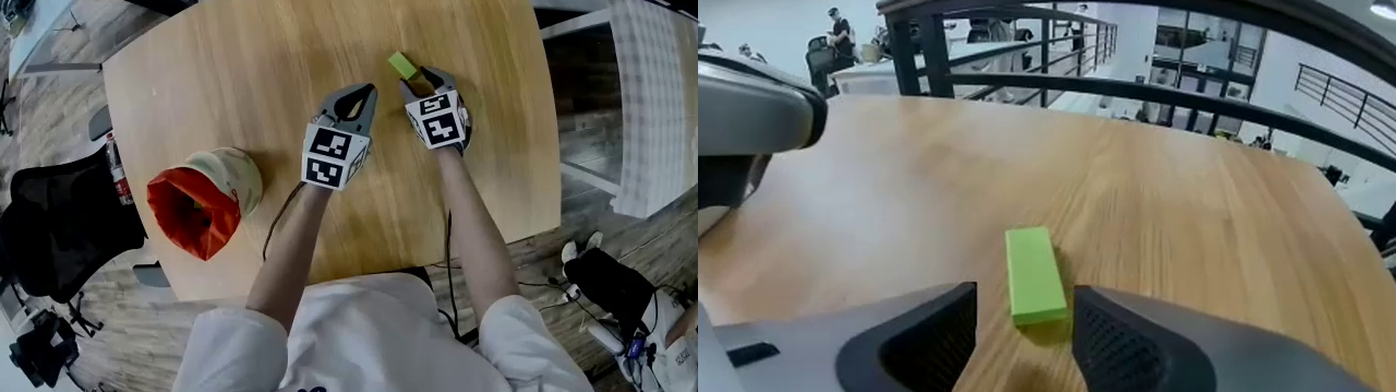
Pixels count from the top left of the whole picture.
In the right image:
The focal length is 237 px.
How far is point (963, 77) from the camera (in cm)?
60.2
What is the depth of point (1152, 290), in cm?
13.2
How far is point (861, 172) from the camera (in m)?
0.253
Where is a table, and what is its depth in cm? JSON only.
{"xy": [1206, 219], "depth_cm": 17.8}
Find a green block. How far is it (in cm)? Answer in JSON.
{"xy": [1034, 272], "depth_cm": 13.1}
